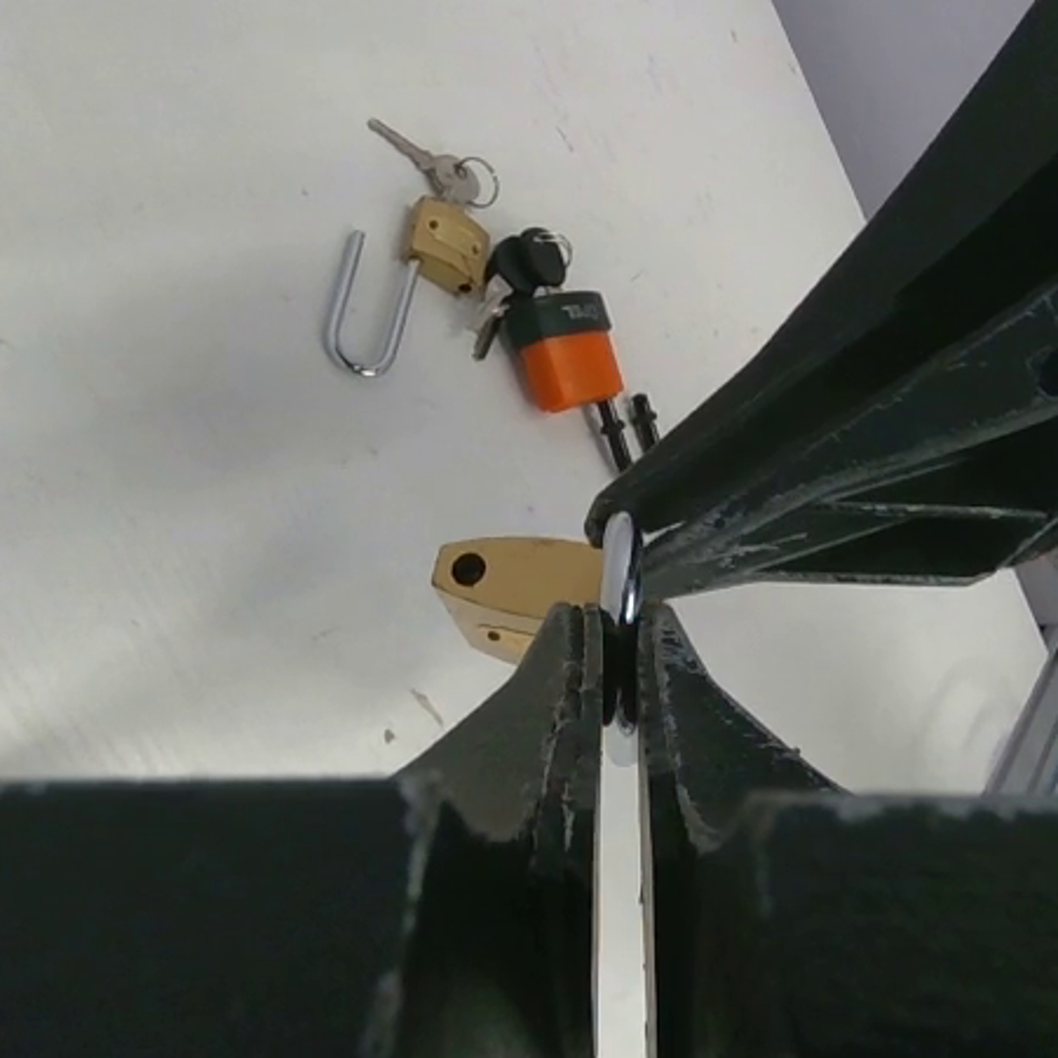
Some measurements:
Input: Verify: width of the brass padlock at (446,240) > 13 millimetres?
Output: Yes.
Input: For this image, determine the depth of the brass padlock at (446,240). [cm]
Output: ~32.9 centimetres.
